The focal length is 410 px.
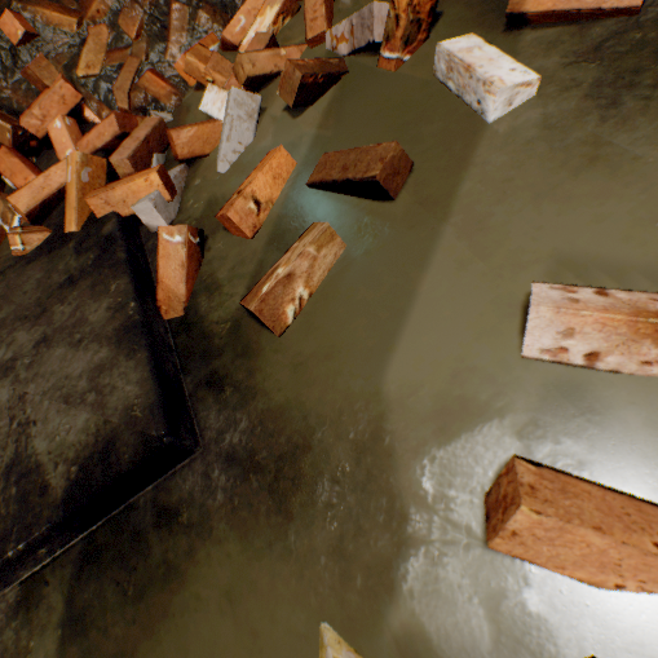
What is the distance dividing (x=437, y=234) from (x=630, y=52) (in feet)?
2.09

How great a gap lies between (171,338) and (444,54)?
118 centimetres

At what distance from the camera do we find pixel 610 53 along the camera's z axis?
3.41 ft

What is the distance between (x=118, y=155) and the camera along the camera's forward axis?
1600 millimetres

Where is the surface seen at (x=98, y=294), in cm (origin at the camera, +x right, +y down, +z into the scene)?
(-77, -12, 133)

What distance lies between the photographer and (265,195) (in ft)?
4.34

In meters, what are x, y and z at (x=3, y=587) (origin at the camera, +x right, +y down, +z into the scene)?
(-0.91, 0.72, 1.14)

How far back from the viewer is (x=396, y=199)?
1.13 m

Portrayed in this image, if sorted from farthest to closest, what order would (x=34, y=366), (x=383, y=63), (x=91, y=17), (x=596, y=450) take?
(x=91, y=17)
(x=383, y=63)
(x=34, y=366)
(x=596, y=450)

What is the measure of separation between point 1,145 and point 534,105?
2474 mm

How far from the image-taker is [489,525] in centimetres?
70

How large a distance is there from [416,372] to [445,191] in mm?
491

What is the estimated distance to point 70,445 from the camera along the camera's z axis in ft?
3.56

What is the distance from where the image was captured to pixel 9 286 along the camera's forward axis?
1546mm

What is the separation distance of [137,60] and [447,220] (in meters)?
1.84

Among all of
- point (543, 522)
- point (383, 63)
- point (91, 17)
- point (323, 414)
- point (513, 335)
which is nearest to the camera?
point (543, 522)

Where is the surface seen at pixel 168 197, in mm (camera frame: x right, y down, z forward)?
(-613, -505, 1512)

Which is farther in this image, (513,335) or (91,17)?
(91,17)

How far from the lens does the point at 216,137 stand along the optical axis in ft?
5.31

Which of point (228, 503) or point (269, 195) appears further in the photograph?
point (269, 195)

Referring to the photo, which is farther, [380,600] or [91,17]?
[91,17]

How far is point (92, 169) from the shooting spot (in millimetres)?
1578

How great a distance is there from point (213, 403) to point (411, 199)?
2.52 feet
